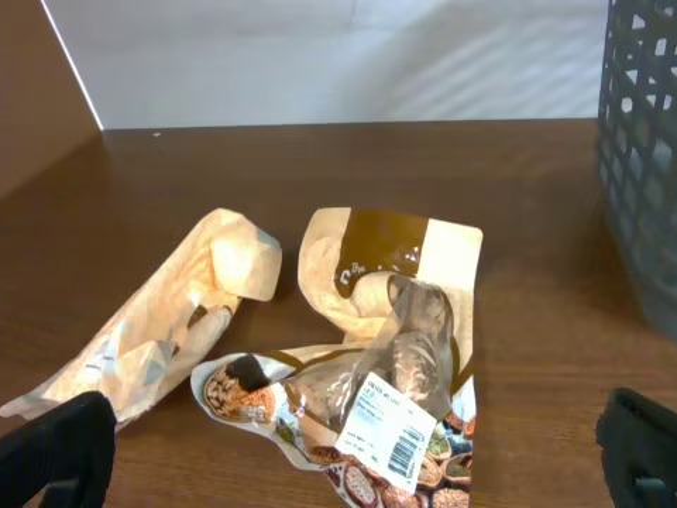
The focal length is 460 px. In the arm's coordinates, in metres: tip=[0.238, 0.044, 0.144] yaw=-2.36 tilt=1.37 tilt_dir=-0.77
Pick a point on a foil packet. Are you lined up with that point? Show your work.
Foil packet: at (151, 343)
Spot straight below the gripper: below the image
Error right in the image ~ -0.129 m
Error up in the image ~ 0.113 m
Image right, in the arm's axes = (cos(yaw), sin(yaw)) = (cos(-2.36), sin(-2.36)) = (-0.710, -0.704)
Image up, in the arm's axes = (-sin(yaw), cos(yaw)) = (0.704, -0.710)
Move = error right * image right + error up * image up = -0.129 * (-0.710, -0.704) + 0.113 * (0.704, -0.710) = (0.171, 0.011) m
New position = tip + move = (0.238, 0.044) + (0.171, 0.011) = (0.409, 0.055) m
Length of the move = sqrt(0.171**2 + 0.011**2) = 0.171 m
Lined up (within 0.02 m)? 0.171 >= 0.02, so no
